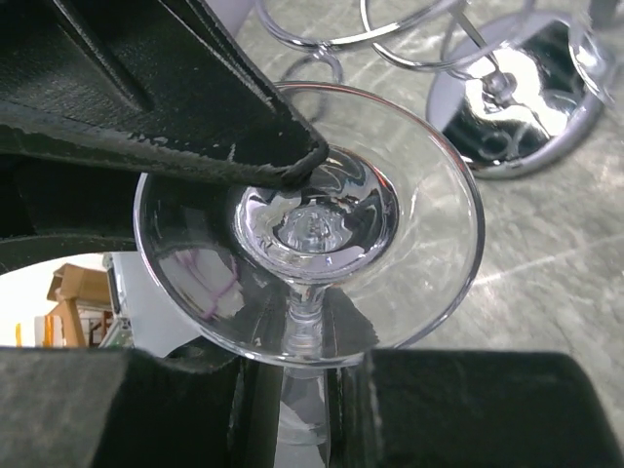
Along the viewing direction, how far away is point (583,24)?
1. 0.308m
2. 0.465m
1. 0.308m
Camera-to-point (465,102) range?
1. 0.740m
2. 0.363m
2. 0.363m
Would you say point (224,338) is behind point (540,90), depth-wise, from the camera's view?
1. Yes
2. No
2. No
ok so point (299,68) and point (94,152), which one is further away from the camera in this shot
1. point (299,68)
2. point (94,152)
1. point (299,68)
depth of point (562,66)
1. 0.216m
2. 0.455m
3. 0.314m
3. 0.314m
